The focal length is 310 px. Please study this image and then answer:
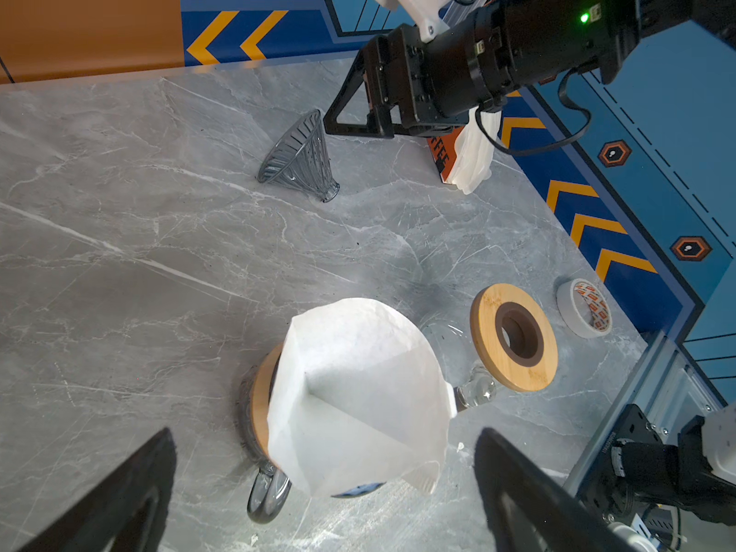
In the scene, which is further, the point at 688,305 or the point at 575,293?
the point at 688,305

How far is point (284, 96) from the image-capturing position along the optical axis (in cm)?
46.5

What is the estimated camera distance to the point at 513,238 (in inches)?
23.26

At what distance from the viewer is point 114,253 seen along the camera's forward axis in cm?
28.7

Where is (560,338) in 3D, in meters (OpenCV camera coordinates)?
(0.305, 0.094, 0.550)

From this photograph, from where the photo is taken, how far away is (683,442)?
41.2 centimetres

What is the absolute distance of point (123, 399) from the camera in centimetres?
25.5

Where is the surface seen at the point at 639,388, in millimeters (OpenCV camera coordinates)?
(451, 176, 594)

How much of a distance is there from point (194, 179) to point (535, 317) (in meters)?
0.414

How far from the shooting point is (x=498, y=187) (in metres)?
0.628

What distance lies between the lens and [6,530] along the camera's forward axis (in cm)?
19.8

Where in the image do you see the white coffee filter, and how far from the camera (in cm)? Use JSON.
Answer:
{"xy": [356, 397], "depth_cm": 22.4}

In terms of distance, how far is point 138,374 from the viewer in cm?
26.5

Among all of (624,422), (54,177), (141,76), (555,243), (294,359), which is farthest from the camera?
(555,243)

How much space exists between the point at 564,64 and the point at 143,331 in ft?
1.279

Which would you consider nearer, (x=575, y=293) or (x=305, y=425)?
(x=305, y=425)

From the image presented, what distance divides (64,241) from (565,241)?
78.3 cm

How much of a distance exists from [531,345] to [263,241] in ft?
1.027
